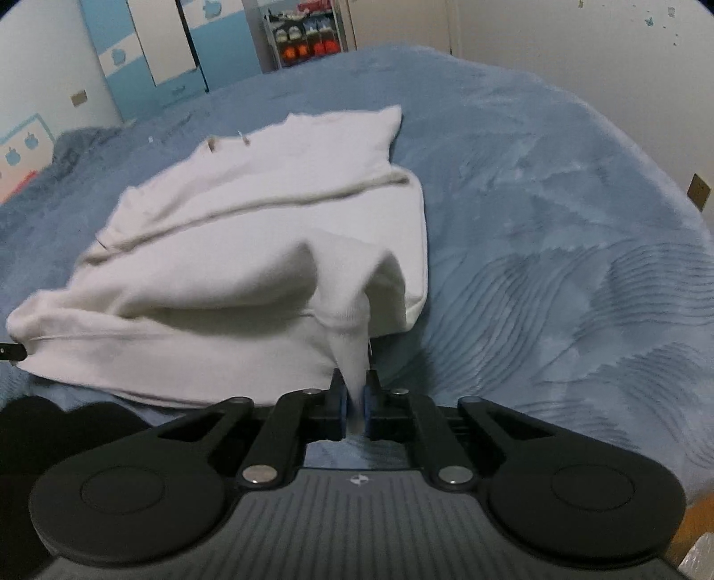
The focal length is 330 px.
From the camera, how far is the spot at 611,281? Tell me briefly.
Its depth is about 19.2 centimeters.

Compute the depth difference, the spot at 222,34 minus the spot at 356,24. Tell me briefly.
Approximately -41.0 centimeters.

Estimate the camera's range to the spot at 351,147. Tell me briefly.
It's about 35.6 centimeters away.

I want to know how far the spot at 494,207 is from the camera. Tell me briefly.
25.6 centimeters from the camera.

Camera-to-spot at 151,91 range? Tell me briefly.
The depth is 166.6 centimeters.

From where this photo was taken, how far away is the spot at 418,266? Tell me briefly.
About 23.1 centimeters from the camera.

